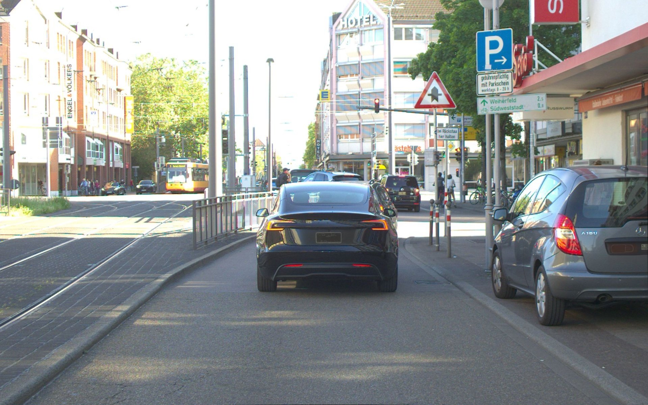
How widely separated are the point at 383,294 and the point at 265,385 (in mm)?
6581

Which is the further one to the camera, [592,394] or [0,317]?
[0,317]

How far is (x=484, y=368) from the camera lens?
924cm

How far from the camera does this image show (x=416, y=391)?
8.39 metres

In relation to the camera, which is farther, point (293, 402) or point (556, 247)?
point (556, 247)

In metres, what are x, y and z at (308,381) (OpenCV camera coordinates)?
(-0.10, 1.38, 8.77)

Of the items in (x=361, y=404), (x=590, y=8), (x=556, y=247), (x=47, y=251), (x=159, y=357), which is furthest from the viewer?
(x=590, y=8)

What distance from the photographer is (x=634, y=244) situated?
36.2ft

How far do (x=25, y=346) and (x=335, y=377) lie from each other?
2.91m

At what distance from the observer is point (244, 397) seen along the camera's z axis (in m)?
8.12

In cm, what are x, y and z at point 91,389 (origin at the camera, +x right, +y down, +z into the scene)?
(-168, 138, 842)

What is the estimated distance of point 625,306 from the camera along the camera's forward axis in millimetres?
11334

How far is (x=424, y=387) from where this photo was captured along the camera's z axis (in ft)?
27.9

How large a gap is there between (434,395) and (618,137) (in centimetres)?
1730

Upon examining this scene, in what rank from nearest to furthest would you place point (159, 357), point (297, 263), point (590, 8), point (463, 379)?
point (463, 379), point (159, 357), point (297, 263), point (590, 8)

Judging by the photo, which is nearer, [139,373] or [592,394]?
[592,394]

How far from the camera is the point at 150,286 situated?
50.0ft

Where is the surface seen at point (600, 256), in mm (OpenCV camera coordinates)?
(2660, 553, 11050)

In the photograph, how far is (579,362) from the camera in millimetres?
9385

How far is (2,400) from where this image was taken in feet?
24.9

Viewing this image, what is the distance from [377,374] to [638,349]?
100 inches

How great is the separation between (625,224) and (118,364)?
16.4 ft

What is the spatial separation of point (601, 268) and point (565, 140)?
45725 millimetres
